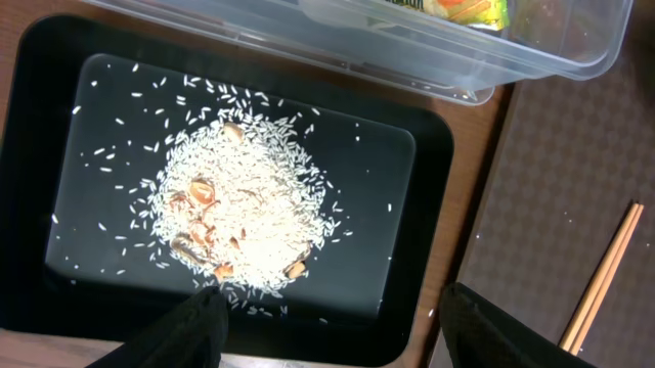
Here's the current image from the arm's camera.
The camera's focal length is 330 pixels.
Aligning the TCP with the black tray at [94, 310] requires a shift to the left.
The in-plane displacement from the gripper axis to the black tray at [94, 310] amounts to 16.3 centimeters left and 10.6 centimeters down.
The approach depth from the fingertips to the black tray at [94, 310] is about 9.5 centimeters.
